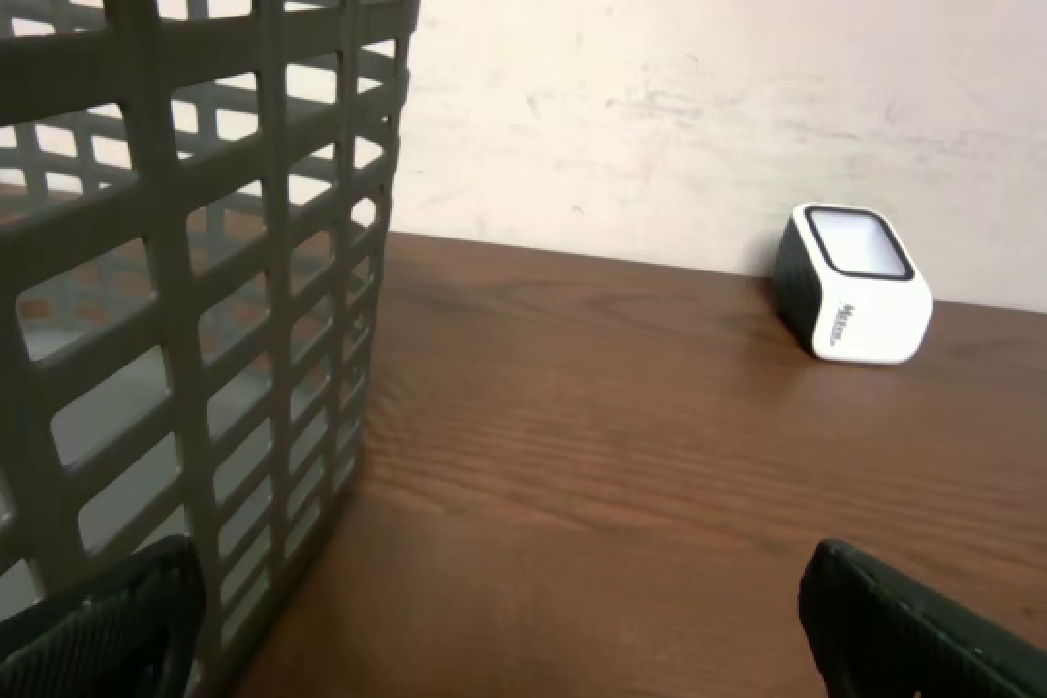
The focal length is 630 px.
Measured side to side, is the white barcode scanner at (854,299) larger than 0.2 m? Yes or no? no
